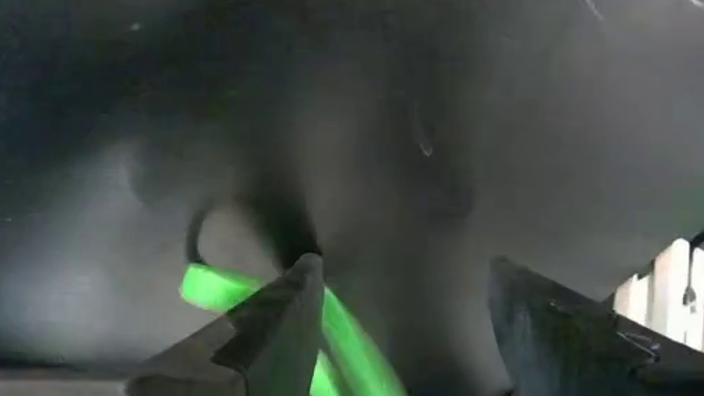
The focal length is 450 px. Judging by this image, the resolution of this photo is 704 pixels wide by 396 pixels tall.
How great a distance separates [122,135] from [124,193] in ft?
0.045

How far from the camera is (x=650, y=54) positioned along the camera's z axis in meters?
0.098

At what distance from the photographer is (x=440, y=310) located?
0.460 feet

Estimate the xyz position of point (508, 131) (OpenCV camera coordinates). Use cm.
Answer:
(3.6, -1.5, 10.2)

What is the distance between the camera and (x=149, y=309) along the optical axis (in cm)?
11.4

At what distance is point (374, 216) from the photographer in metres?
0.109

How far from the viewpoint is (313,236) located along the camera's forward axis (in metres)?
0.110

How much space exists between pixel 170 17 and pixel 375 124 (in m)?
0.042

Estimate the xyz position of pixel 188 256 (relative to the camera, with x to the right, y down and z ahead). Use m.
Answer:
(-0.038, 0.014, 0.106)

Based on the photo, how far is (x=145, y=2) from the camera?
0.072 metres

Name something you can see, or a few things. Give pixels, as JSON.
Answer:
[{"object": "green rubber band", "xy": [335, 348]}]

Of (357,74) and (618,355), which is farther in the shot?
(357,74)

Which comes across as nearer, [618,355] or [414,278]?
[618,355]

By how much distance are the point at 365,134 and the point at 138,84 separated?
4.3 centimetres

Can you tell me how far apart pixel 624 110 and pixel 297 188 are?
0.263 feet

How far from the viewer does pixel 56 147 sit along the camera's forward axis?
8.4 cm

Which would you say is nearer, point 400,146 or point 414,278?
point 400,146

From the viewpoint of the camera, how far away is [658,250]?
0.144 metres
